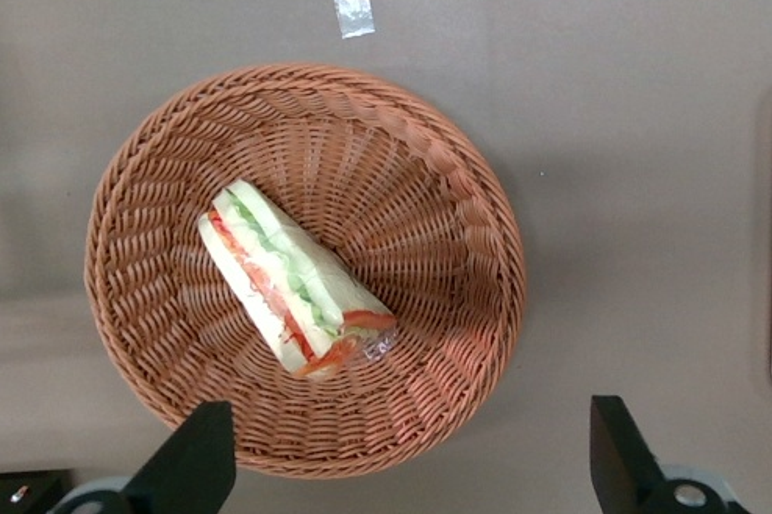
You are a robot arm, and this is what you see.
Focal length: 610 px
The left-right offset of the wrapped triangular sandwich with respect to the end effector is 0.080 m left.
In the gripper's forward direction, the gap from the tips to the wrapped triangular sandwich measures 0.191 m.
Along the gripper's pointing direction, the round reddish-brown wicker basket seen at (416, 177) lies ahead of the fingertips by 0.278 m.
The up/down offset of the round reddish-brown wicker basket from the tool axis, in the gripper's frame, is 0.013 m up.
